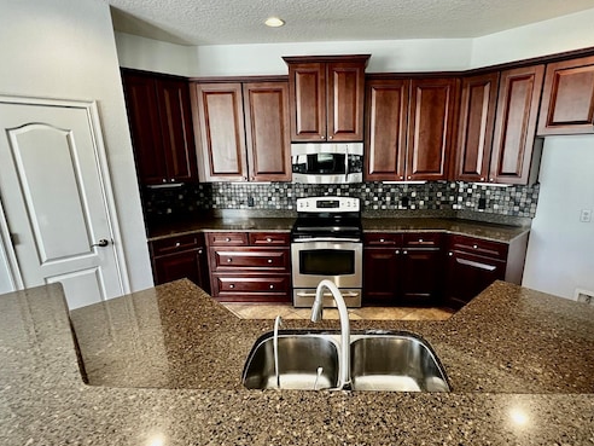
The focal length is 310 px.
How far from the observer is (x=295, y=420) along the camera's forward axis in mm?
640

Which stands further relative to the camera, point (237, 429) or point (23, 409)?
point (23, 409)

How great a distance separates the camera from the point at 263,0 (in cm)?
235

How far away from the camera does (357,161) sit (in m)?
3.06

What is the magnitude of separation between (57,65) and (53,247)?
129cm

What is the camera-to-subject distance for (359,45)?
3.19 m

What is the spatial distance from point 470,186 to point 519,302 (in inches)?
87.8

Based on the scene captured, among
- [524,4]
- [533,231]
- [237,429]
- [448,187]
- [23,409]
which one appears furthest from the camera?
[448,187]

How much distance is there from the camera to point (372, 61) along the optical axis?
10.5 ft

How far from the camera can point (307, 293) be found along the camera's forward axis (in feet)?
10.3

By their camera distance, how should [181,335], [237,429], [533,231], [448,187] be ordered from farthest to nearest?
[448,187] > [533,231] > [181,335] > [237,429]

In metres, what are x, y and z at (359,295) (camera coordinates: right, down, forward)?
(0.66, 0.75, 3.08)

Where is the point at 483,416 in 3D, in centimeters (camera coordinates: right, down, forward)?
(40, 41, 60)

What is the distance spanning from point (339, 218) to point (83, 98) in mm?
2423

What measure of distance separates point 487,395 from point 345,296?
2.47 meters

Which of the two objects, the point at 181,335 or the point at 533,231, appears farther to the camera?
the point at 533,231

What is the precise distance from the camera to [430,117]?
115 inches

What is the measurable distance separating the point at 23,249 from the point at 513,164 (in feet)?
12.9

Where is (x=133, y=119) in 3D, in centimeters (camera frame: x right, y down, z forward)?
(-143, -92, 294)

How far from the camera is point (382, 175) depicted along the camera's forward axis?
10.2 feet

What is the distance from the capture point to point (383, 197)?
3410 mm

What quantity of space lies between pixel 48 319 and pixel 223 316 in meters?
0.62
